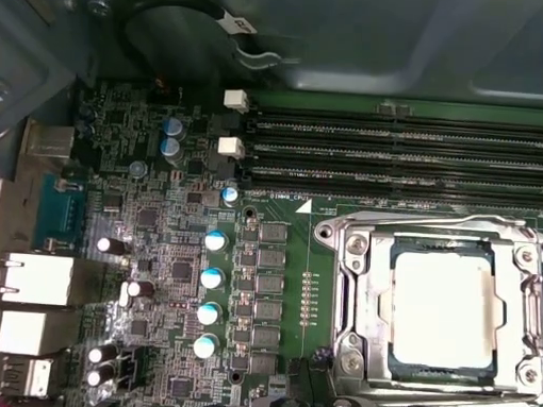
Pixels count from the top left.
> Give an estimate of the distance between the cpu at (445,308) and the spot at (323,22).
Roughly 0.118 m.
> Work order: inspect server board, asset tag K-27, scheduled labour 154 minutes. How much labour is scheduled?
The scheduled labour is 154 minutes.
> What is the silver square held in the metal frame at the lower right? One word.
Processor
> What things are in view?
Motherboard, processor, memory slots, capacitors, ports, cable
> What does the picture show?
A green computer motherboard inside a metal case, with a processor in its socket, long black memory slots and various ports and small components.
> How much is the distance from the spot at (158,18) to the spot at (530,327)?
Best guess: 0.183 m.
